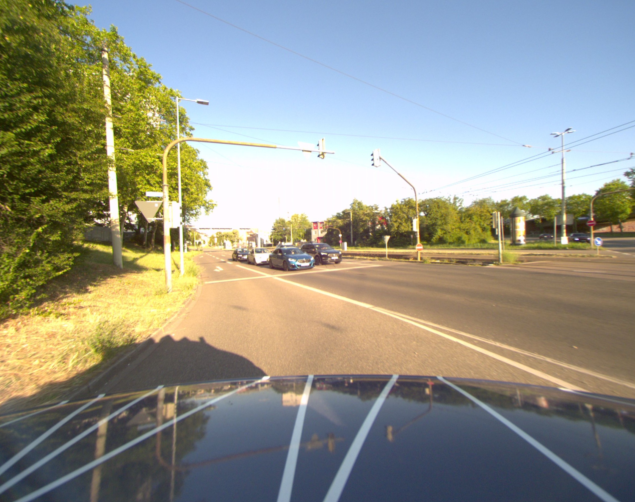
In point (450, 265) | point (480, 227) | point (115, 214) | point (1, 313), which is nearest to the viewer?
point (1, 313)

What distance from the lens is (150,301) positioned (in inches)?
289

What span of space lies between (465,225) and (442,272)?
174 feet

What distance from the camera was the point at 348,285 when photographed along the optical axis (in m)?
10.0

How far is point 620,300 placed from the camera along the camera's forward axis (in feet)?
21.0

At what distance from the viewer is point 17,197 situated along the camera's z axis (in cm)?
396

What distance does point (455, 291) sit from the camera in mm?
8085

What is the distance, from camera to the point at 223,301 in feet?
26.3

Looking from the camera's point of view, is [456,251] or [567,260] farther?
[456,251]

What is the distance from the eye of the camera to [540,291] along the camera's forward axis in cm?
774

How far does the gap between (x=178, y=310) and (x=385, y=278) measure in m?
8.31

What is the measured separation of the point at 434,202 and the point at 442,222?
15.9 ft

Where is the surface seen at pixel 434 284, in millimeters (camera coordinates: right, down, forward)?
(4386, 1244, 9562)

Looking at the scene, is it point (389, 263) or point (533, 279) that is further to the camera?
point (389, 263)

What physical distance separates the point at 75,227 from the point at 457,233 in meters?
61.0

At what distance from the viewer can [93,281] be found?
8230 mm

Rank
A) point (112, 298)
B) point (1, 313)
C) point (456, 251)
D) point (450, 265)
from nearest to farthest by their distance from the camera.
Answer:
point (1, 313), point (112, 298), point (450, 265), point (456, 251)

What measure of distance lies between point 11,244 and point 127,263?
541 inches

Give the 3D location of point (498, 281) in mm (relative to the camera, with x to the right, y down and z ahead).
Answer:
(6834, 1162, 9649)

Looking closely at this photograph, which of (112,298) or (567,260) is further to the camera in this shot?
(567,260)

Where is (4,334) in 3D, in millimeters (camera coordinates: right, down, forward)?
(-4999, 1329, 3871)

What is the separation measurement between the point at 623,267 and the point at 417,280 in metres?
10.5

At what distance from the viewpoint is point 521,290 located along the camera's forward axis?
7.83 meters
